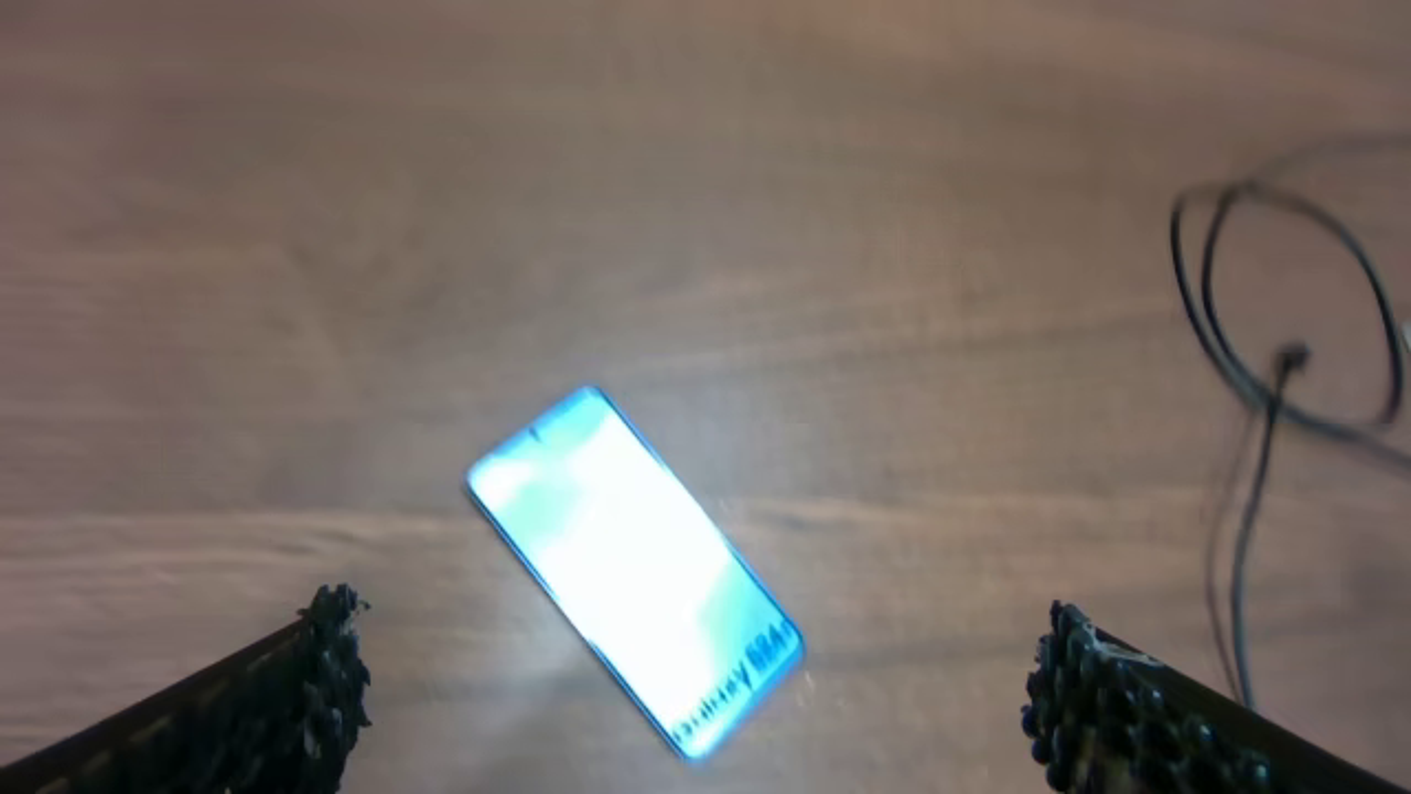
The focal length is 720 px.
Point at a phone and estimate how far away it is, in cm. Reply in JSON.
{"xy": [620, 543], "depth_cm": 32.0}
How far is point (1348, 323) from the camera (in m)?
0.507
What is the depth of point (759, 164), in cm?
41.1
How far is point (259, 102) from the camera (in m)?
0.344
